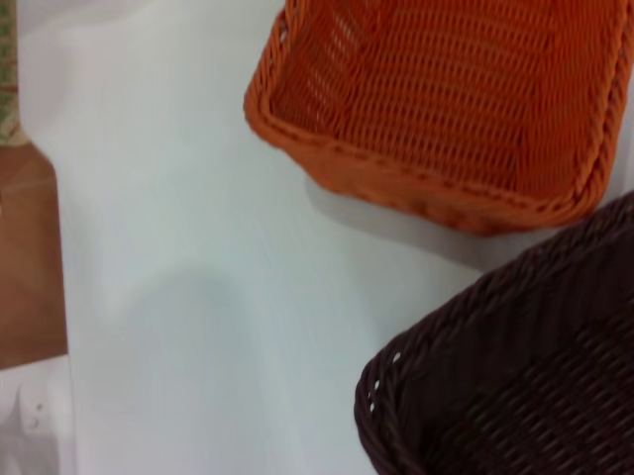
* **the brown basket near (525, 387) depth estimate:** 34.1 cm.
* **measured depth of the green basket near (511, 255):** Not in this picture.
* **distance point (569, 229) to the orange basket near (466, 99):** 16.6 cm.
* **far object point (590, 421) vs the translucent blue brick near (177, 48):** No translucent blue brick in view.
